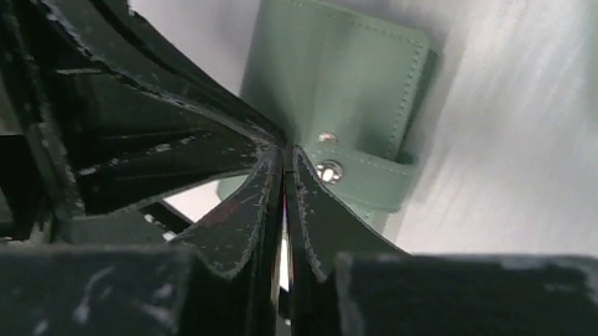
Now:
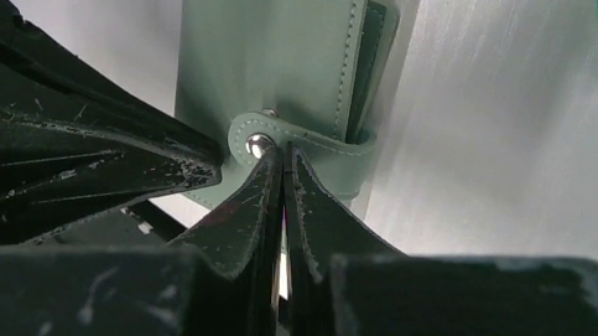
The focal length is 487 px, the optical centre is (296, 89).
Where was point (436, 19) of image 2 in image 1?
[476, 69]
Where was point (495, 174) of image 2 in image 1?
[517, 195]
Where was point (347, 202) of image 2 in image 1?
[388, 216]
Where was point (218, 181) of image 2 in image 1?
hidden
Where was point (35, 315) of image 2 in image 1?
on the gripper
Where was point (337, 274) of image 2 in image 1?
on the gripper
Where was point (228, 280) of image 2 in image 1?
on the gripper
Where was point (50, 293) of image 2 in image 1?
on the gripper
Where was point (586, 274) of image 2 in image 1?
on the gripper
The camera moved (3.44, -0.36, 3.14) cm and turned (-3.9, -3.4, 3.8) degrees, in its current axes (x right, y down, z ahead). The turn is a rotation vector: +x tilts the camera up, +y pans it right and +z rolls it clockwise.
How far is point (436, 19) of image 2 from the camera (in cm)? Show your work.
Same point in image 1: (476, 69)
Lens distortion: small
With the camera's turn undone = (476, 69) rotated by (3.9, 3.4, -3.8) degrees = (508, 22)
Parallax in x = 508 - 436 = 72 px
Pixels from centre = 508 - 296 = 212 px
Depth = (focal length * move right - pixels from centre * move ahead) / parallax = (487 * 3.44 - 212 * 3.14) / 72 = (1675.28 - 665.68) / 72 = 1009.6 / 72 = 14.0 cm
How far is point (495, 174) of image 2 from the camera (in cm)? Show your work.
Same point in image 1: (517, 195)
Lens distortion: small
With the camera's turn undone = (517, 195) rotated by (3.9, 3.4, -3.8) degrees = (556, 147)
Parallax in x = 556 - 495 = 61 px
Pixels from centre = 556 - 296 = 260 px
Depth = (focal length * move right - pixels from centre * move ahead) / parallax = (487 * 3.44 - 260 * 3.14) / 61 = (1675.28 - 816.4) / 61 = 858.88 / 61 = 14.1 cm
